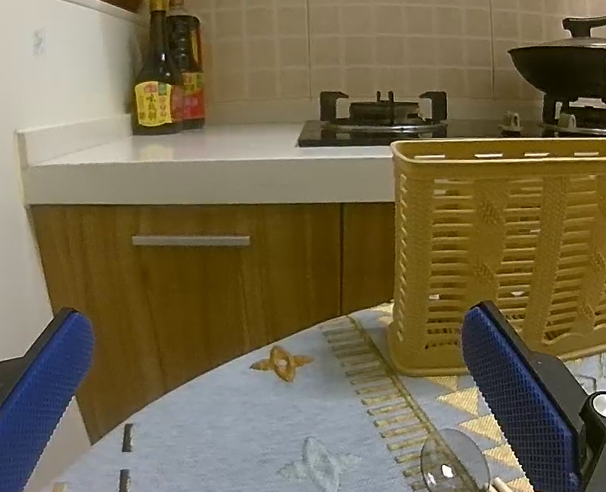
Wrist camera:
Weighing the point at column 346, row 201 against the yellow slatted utensil basket at pixel column 522, row 251 for camera distance, the nearer is the yellow slatted utensil basket at pixel column 522, row 251.
The point at column 471, row 484 is at a depth of 20.9 centimetres.
The yellow slatted utensil basket at pixel column 522, row 251 lies at a distance from the point at column 518, row 105 of about 93.3 centimetres.
